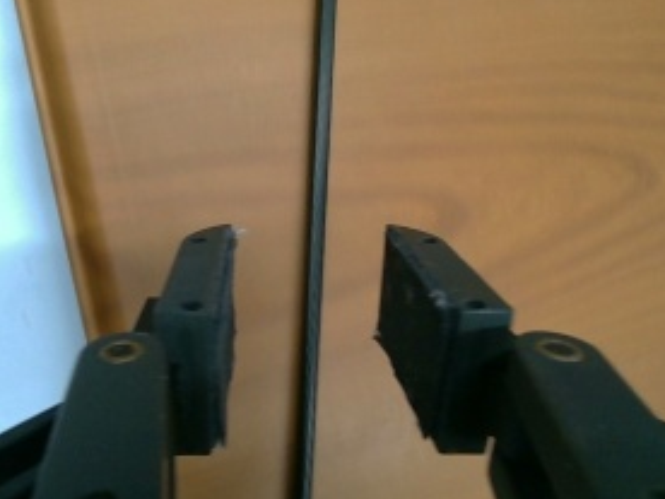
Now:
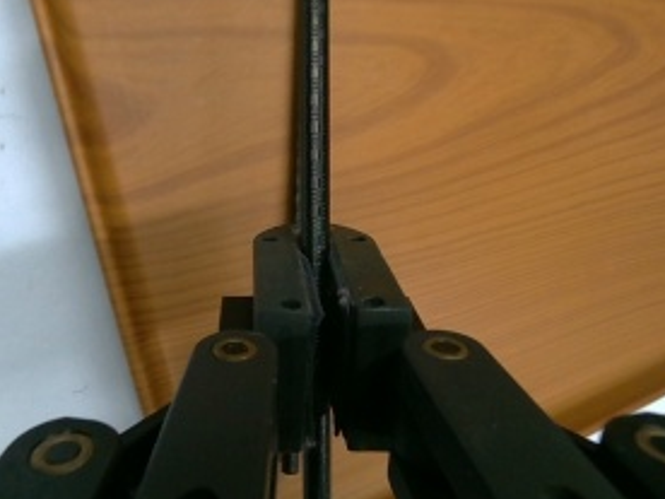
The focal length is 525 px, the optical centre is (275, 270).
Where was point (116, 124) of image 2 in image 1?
[131, 298]
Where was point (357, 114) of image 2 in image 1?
[367, 270]
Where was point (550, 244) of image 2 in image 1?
hidden
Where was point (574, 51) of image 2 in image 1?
[590, 189]
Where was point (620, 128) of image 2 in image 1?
[642, 263]
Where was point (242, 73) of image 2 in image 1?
[253, 239]
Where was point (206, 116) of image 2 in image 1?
hidden
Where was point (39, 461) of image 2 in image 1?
on the gripper
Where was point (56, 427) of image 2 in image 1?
on the gripper
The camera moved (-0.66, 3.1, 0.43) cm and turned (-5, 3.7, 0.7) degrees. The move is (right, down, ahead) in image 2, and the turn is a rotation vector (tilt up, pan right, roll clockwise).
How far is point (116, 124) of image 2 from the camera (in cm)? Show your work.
Match in image 1: (131, 298)
Lens distortion: small
Corrected for the turn = (131, 298) rotated by (5, -3.7, -0.7) degrees = (94, 254)
Shift in y = 254 − 124 = 130 px
Pixels from centre = 254 − 270 = -16 px
Depth = (focal length × move down − pixels from centre × move ahead) / shift = (525 × 3.1 − (-16) × 0.43) / 130 = (1627.5 − (-6.88)) / 130 = 1634.38 / 130 = 12.6 cm
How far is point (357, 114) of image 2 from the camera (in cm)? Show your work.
Match in image 1: (367, 270)
Lens distortion: small
Corrected for the turn = (367, 270) rotated by (5, -3.7, -0.7) degrees = (332, 223)
Shift in y = 223 − 114 = 109 px
Pixels from centre = 223 − 270 = -47 px
Depth = (focal length × move down − pixels from centre × move ahead) / shift = (525 × 3.1 − (-47) × 0.43) / 109 = (1627.5 − (-20.21)) / 109 = 1647.71 / 109 = 15.1 cm
